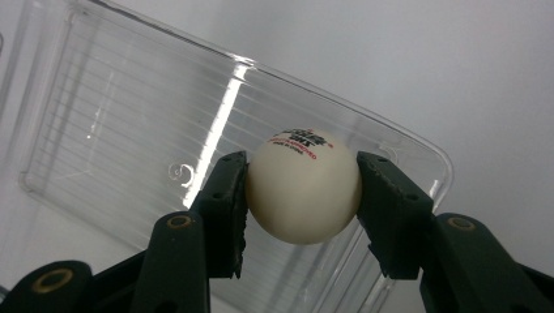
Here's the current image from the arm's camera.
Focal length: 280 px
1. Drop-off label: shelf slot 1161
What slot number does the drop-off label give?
The drop-off label gives slot number 1161.
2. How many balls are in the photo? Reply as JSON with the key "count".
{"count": 1}
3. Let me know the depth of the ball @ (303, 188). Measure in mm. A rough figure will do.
72 mm.
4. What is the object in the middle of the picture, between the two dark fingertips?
It is a white ball with red and black printing on it.
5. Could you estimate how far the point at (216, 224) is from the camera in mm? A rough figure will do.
69 mm.
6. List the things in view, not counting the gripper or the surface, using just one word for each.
Ball, container
